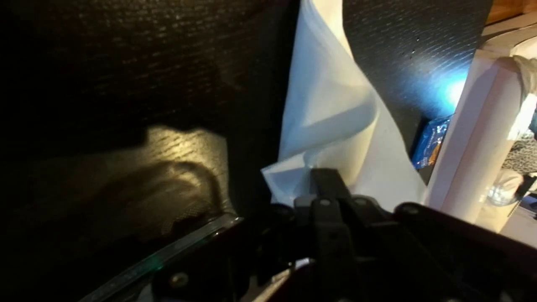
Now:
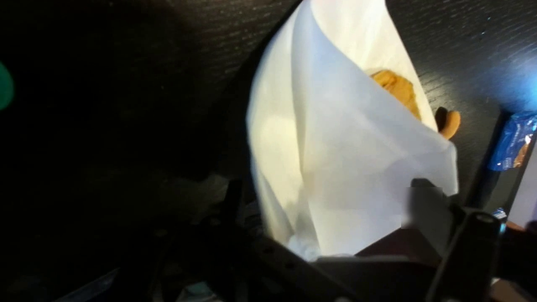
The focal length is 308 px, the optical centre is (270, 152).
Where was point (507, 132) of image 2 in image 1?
[425, 136]
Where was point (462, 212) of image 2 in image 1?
on the gripper
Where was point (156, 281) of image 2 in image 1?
on the gripper
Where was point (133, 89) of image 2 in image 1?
[99, 108]
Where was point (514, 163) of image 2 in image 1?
[429, 162]
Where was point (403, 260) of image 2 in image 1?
on the gripper
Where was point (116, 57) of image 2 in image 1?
[80, 73]
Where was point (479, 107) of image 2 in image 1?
[406, 115]
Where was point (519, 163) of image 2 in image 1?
[432, 162]
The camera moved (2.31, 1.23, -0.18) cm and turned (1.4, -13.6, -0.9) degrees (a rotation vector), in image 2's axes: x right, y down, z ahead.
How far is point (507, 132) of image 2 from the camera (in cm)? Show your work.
In image 1: (425, 136)
Lens distortion: small
Corrected for the turn = (425, 136) rotated by (-1.4, 13.6, 0.9) degrees = (531, 145)
Disparity in x = 531 − 507 = 24 px
Pixels from centre = 531 − 270 = 261 px
Depth = (focal length × move right − pixels from centre × move ahead) / disparity = (308 × 2.31 − 261 × (-0.18)) / 24 = (711.48 − (-46.98)) / 24 = 758.46 / 24 = 31.6 cm
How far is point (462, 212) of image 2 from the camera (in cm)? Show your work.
In image 1: it moves with the camera, so can't triangulate
Depth ≈ 12.6 cm
